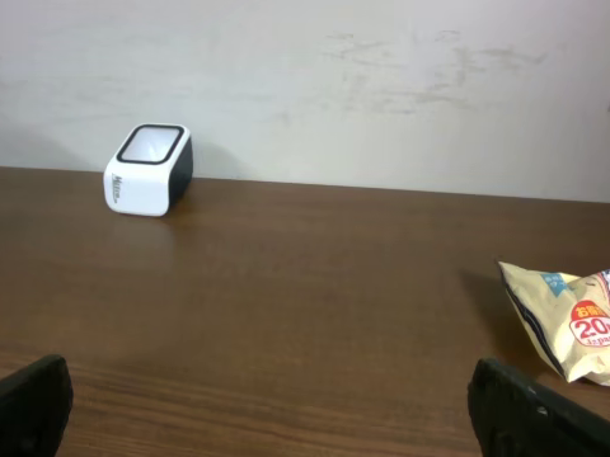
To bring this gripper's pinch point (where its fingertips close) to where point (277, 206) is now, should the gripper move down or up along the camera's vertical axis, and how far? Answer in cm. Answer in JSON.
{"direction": "up", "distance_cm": 6.5}

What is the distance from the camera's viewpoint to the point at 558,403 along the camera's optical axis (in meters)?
0.074

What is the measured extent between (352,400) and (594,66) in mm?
515

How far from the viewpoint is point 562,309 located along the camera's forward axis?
0.324 m

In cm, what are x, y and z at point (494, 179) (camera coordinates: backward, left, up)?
(-61.7, -27.1, 7.0)

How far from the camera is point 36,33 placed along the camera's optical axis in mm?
558

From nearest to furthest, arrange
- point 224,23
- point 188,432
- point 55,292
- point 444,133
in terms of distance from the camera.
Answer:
point 188,432 → point 55,292 → point 224,23 → point 444,133

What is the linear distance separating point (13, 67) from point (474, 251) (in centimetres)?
69.6

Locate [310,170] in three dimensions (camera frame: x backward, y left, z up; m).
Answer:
(-0.629, -0.007, 0.088)

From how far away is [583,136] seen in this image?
57.9 cm

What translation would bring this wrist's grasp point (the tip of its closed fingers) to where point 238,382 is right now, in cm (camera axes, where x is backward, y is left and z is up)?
(-21.1, 4.2, -8.1)

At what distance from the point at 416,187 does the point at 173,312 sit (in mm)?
411

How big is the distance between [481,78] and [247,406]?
19.46 inches

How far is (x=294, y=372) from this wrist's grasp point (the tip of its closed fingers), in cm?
23.5

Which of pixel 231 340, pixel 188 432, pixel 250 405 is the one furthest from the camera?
pixel 231 340

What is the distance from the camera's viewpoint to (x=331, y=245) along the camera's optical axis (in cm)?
48.4

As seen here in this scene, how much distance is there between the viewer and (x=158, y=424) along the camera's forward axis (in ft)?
0.886

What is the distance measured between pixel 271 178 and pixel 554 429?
1.927 ft

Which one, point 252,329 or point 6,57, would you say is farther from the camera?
point 6,57

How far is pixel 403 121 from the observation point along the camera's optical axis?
58.5 cm

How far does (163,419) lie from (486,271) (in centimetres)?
35.0

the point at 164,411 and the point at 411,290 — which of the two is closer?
the point at 164,411

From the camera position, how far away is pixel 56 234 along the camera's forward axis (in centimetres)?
47.8

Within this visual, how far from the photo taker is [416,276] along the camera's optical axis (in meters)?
0.438

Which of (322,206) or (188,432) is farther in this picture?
(322,206)

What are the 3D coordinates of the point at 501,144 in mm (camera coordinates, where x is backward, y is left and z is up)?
(-592, -269, 117)

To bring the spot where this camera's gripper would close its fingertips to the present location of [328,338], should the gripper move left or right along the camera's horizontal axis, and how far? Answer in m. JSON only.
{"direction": "right", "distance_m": 0.028}
